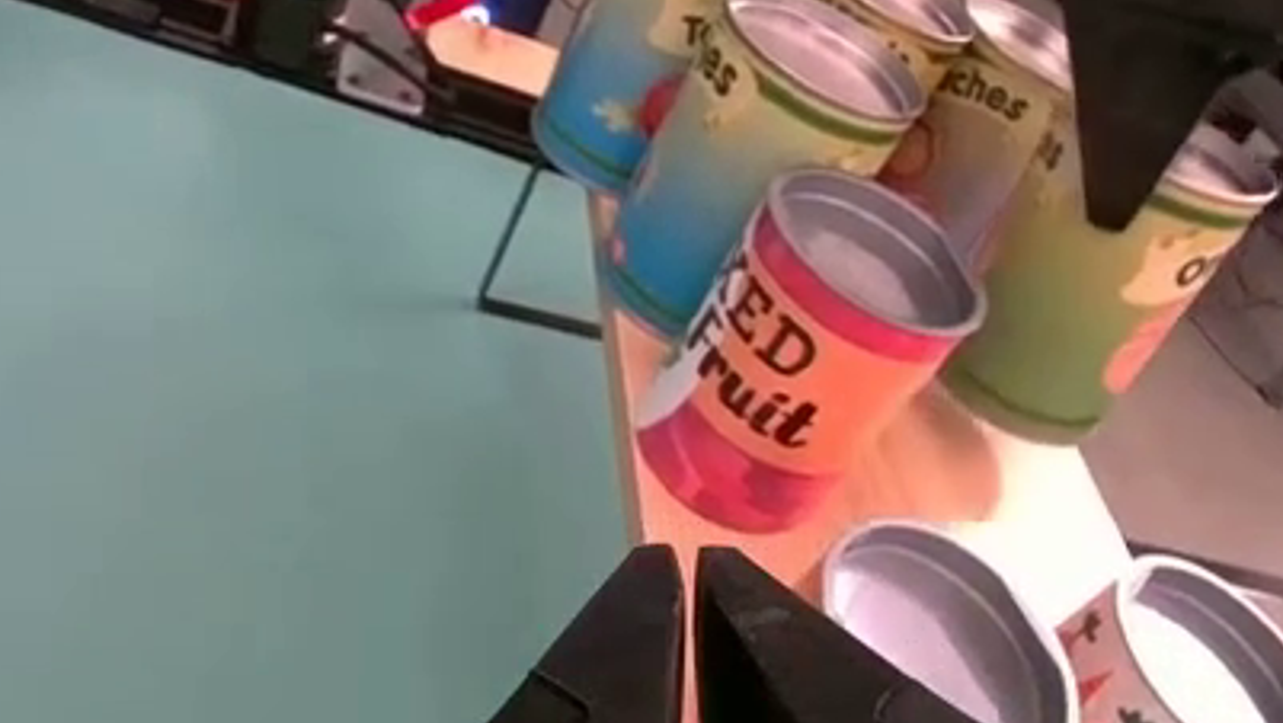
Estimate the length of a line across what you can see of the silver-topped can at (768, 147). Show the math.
Real size ≈ 11.3 cm
Edge pixels: (660, 334), (845, 16)
Size in pixels = √((845 − 660)² + (334 − 16)²) = 368 px
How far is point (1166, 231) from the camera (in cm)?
30.9
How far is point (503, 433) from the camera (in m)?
0.494
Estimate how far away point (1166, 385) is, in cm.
271.6
